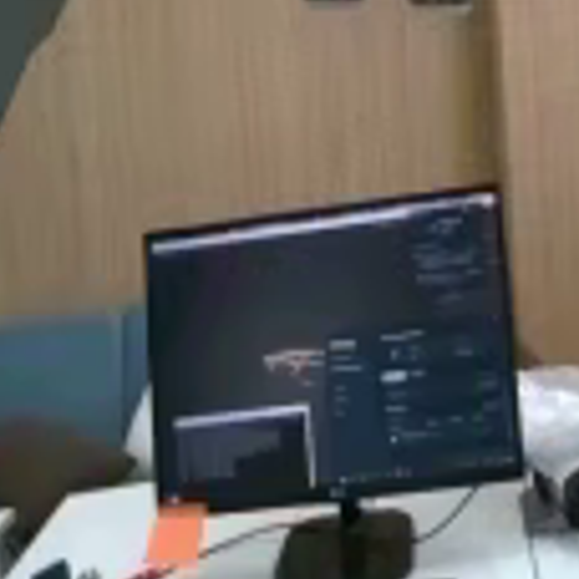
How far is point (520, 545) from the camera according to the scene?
100.4 centimetres

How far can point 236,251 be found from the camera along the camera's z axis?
1068 mm

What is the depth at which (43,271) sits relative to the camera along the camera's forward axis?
284.5cm

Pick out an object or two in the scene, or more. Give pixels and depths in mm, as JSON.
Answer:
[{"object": "monitor", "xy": [332, 363], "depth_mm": 1040}]

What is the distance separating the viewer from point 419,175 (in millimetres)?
2705

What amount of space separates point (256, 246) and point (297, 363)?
0.473 ft

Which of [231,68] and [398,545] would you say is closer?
[398,545]

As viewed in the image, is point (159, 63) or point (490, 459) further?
point (159, 63)

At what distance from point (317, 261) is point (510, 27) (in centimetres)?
178.3

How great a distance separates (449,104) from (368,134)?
33.5 centimetres

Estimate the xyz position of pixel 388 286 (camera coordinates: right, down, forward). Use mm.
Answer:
(147, -3, 1023)

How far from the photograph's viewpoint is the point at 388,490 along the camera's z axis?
1.024 m

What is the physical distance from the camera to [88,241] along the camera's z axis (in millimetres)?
2820

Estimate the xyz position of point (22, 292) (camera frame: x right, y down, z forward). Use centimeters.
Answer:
(-100.6, -0.3, 285.9)

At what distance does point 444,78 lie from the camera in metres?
2.650

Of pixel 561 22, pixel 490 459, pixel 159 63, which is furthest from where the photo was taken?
pixel 159 63

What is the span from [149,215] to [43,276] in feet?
1.446

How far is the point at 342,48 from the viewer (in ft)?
8.726
